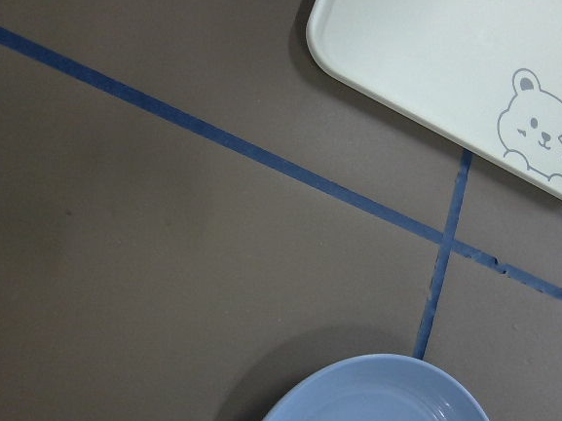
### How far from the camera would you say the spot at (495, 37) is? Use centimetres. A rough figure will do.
39

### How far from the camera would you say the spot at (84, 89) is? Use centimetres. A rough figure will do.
28

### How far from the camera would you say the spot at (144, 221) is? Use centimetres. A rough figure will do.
28

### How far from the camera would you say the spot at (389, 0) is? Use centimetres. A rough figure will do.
36

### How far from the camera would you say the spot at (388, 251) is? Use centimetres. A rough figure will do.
33

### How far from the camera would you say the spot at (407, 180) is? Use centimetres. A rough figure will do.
35

